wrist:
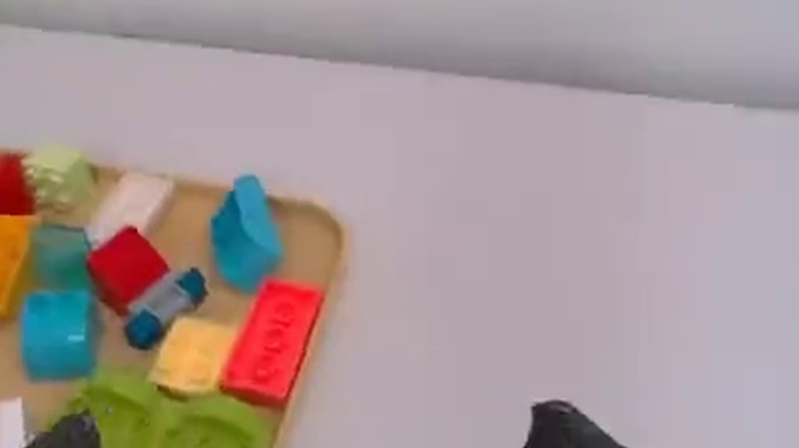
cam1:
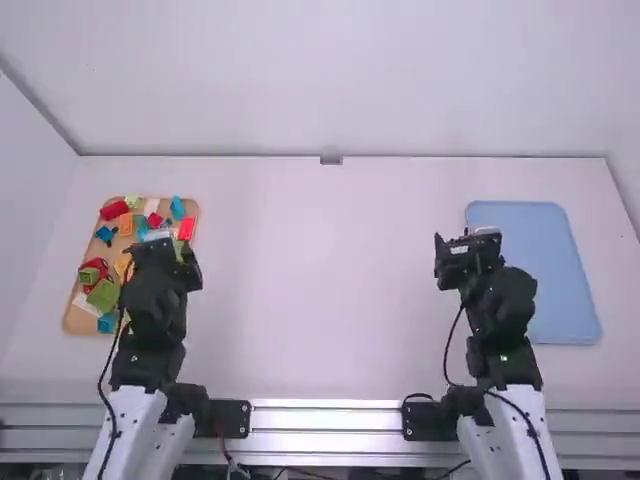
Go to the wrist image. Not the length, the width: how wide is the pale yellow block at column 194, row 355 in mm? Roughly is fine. 32
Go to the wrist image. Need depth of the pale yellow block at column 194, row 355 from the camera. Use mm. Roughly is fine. 366
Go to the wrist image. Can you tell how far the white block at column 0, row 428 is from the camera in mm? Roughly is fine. 318
